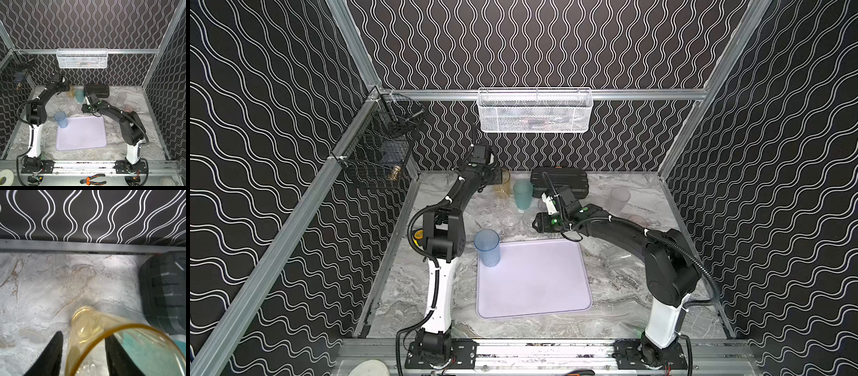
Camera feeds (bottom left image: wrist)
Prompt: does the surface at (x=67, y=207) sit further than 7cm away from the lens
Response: Yes

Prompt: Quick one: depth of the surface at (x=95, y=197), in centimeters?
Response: 15.7cm

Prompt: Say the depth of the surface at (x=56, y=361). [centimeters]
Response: 7.8cm

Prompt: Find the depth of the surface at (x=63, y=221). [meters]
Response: 0.190m

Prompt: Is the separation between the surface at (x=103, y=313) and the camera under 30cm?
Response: Yes

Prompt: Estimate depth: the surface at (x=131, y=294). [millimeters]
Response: 235mm

